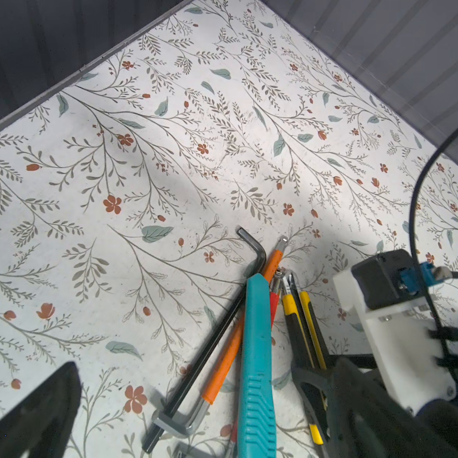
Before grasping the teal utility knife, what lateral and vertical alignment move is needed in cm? right by 4.3, down by 13.9
